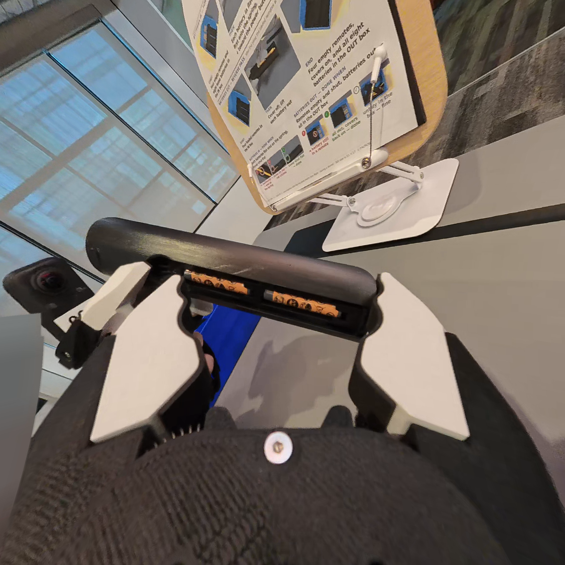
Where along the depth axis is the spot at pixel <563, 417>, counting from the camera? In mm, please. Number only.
155
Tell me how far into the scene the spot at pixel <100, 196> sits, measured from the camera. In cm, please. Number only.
247.3
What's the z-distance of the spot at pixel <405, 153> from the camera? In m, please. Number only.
0.250
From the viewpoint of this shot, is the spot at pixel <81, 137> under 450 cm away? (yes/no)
yes
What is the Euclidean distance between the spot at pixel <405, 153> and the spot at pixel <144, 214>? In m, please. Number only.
3.045
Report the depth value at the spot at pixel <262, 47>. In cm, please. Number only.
29.0
